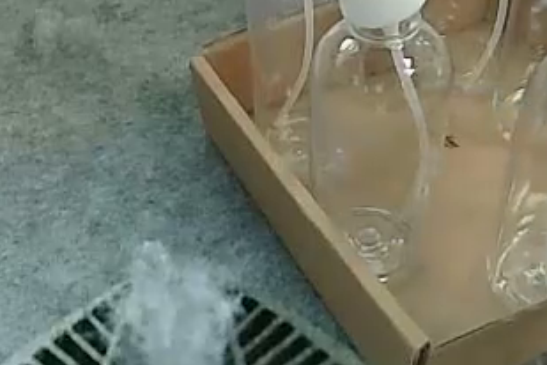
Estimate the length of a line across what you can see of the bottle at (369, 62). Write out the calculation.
Real span ~ 3.7 cm
Opposite edges: (314, 62), (448, 62)
Span in the image = 448 - 314 = 134 px
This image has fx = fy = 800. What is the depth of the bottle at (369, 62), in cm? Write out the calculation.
Depth = focal length * real span / span in the image = 800 * 3.7 / 134 = 22.1 cm
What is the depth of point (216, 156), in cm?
33.3
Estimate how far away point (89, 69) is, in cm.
38.2
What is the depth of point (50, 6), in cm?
42.3
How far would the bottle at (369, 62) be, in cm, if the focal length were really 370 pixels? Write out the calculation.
Depth = focal length * real span / span in the image = 370 * 3.7 / 134 = 10.2 cm
